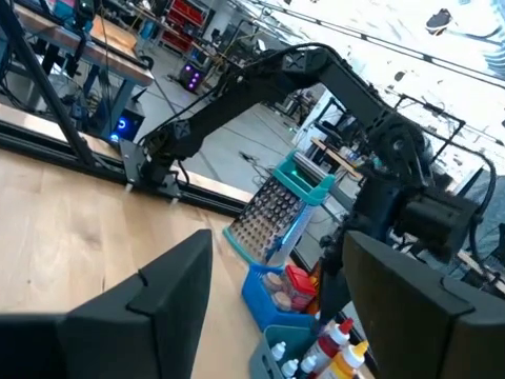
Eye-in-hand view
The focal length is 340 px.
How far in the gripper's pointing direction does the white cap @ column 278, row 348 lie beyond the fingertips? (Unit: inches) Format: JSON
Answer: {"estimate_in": 10.7}
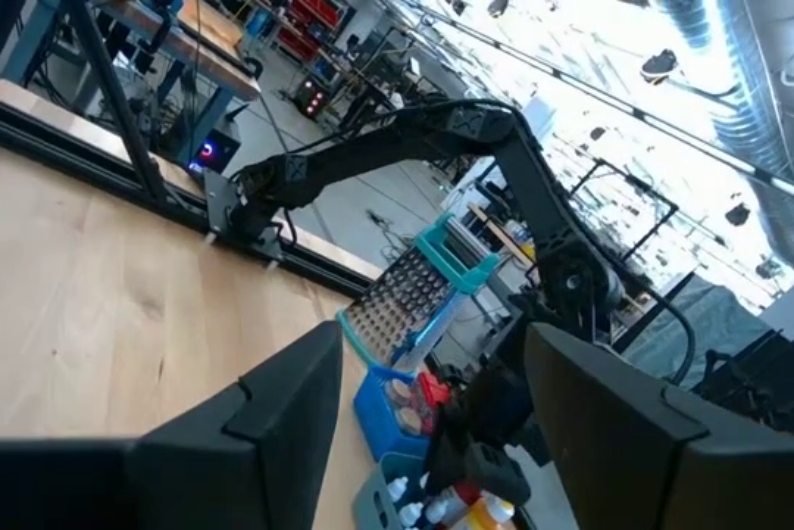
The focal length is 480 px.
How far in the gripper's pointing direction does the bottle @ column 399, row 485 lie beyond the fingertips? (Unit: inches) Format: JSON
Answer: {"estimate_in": 10.7}
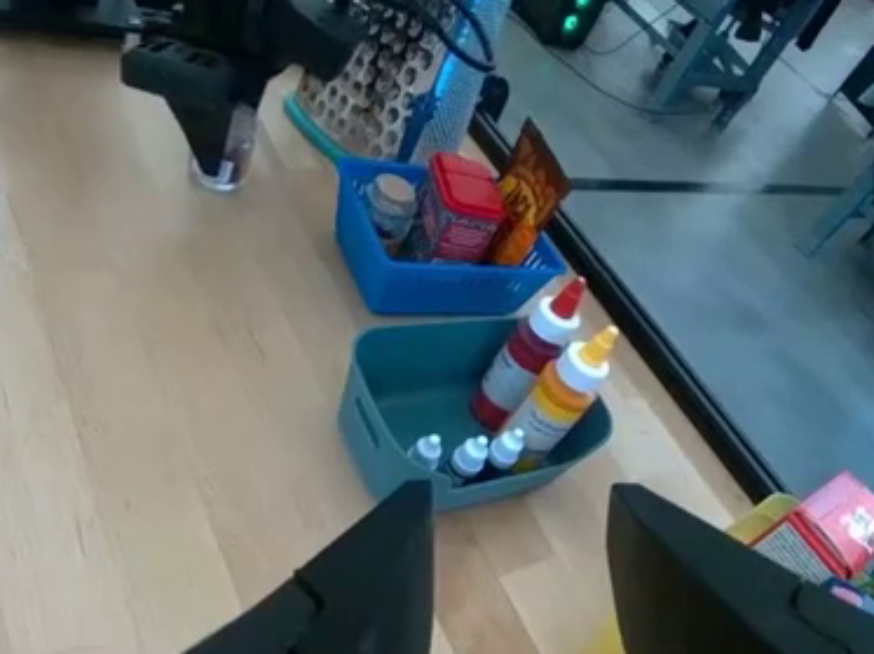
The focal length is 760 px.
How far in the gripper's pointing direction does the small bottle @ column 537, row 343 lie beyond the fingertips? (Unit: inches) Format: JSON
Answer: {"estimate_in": 13.3}
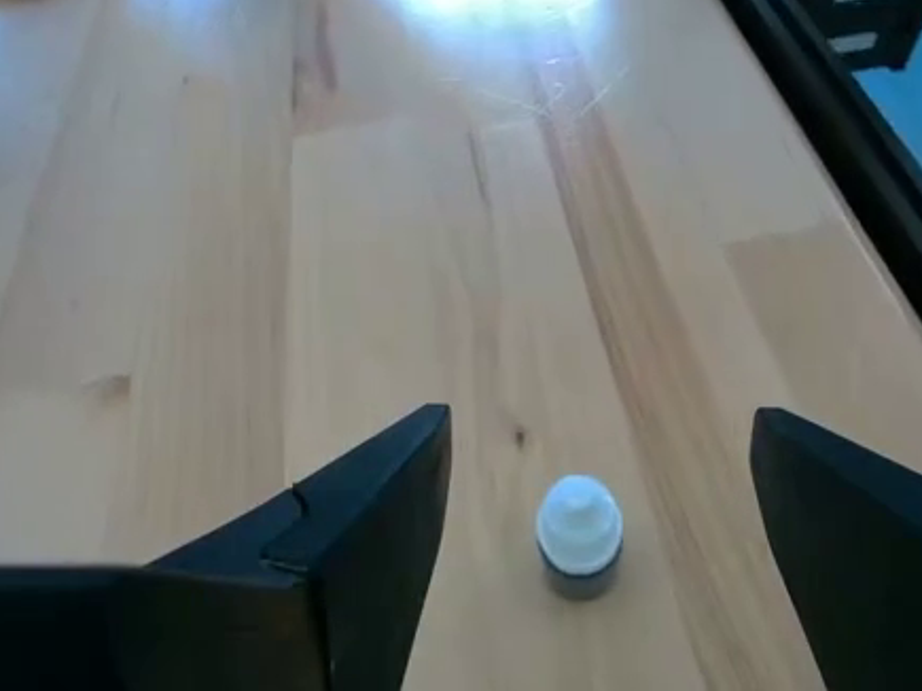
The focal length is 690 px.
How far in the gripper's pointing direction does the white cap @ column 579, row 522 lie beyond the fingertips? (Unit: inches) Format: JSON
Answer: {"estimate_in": 0.6}
